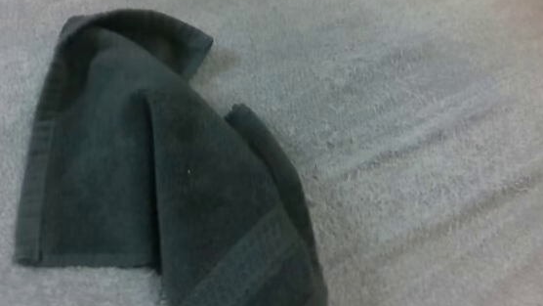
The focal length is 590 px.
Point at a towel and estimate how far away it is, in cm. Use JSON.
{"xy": [140, 178], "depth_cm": 37.9}
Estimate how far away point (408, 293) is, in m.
0.424
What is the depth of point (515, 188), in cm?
50.4
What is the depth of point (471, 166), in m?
0.503
